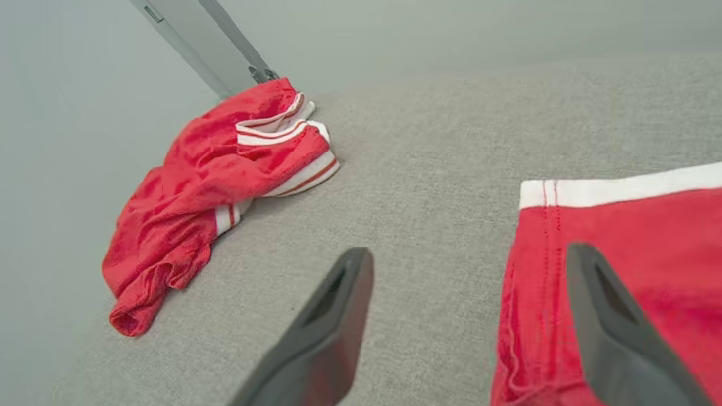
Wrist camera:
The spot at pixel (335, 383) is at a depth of 0.083 m.
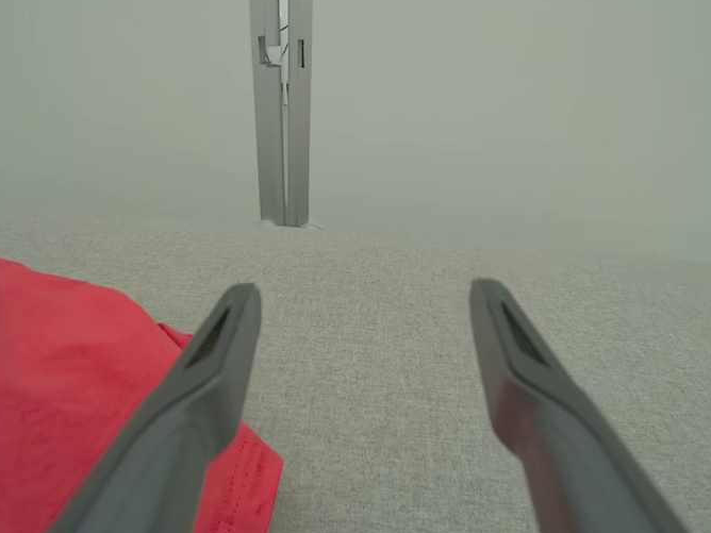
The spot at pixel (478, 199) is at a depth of 0.765 m.
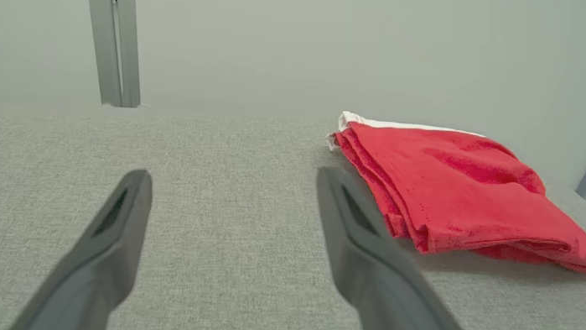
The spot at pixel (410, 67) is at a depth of 0.791 m.
